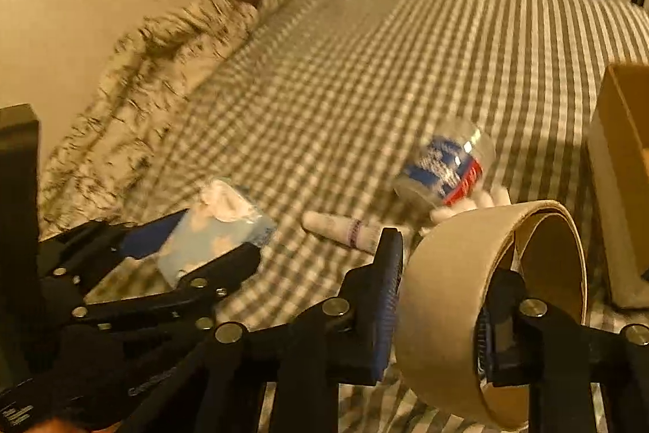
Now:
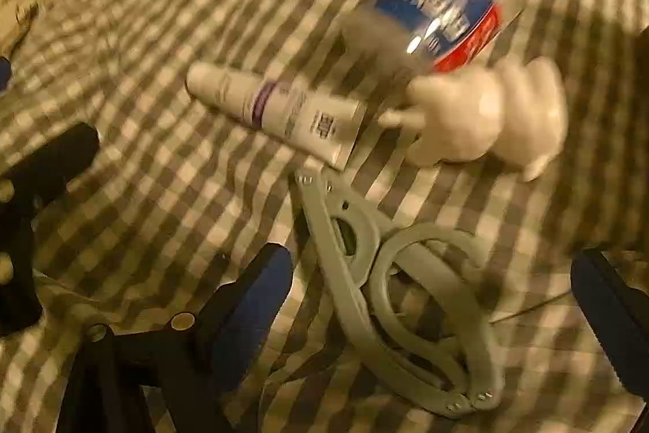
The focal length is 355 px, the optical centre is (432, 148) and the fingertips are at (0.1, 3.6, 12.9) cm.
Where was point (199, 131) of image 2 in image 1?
[315, 252]
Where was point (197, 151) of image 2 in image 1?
[315, 263]
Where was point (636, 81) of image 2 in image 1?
[580, 178]
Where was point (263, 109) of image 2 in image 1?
[355, 236]
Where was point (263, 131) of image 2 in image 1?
[356, 248]
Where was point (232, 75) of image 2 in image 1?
[333, 218]
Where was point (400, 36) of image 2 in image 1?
[424, 190]
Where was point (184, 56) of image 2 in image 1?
[297, 207]
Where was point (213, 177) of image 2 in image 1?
[327, 277]
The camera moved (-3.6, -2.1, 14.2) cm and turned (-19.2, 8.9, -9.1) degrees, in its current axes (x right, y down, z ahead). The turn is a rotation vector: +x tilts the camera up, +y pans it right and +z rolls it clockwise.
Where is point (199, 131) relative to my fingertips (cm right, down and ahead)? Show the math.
Same point in image 1: (315, 252)
Lens distortion: too large to triangulate
Depth by eye ~ 17.7 cm
Right of the camera ~ -13.8 cm
Down from the camera ~ -1.0 cm
From the fingertips = (right, down, depth) - fingertips = (-13.8, -1.0, 17.7) - (0.1, 3.6, 12.9) = (-13.9, -4.6, 4.8) cm
Between the fingers? no
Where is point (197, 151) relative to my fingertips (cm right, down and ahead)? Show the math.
Same point in image 1: (315, 263)
Lens distortion: too large to triangulate
Depth by eye ~ 17.2 cm
Right of the camera ~ -13.6 cm
Down from the camera ~ 0.2 cm
From the fingertips = (right, down, depth) - fingertips = (-13.6, 0.2, 17.2) - (0.1, 3.6, 12.9) = (-13.7, -3.4, 4.3) cm
Between the fingers? no
